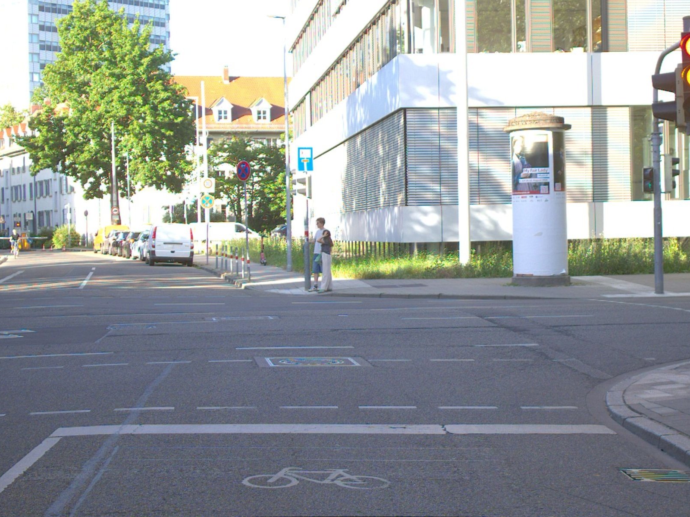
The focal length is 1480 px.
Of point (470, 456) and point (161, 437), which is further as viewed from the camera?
point (161, 437)

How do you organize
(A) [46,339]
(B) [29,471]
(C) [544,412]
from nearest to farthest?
(B) [29,471]
(C) [544,412]
(A) [46,339]

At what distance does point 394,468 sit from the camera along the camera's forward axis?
9660 mm

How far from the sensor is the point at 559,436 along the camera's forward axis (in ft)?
36.8

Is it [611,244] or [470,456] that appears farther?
[611,244]

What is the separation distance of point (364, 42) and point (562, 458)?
51.2 metres

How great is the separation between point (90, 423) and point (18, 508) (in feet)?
12.2

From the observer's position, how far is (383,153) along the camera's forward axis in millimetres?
55797

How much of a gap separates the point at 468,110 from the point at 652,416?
117 ft

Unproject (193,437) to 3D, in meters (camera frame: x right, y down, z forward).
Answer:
(-1.13, 1.33, 11.04)

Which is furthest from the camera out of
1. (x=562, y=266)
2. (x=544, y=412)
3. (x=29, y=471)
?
(x=562, y=266)

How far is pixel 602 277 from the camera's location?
127 feet

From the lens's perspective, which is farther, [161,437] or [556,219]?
[556,219]

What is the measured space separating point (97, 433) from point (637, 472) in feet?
13.6

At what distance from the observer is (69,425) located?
11769mm

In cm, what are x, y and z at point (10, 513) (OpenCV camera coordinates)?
(-183, 139, 811)

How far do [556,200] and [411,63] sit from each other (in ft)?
39.6

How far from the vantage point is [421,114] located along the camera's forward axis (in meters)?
46.9

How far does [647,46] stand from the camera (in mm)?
47713

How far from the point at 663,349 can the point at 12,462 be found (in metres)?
10.3

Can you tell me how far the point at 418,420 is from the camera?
12.1 metres

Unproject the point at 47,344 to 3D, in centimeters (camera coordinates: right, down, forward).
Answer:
(-398, 115, 1980)

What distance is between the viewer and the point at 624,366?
16254mm
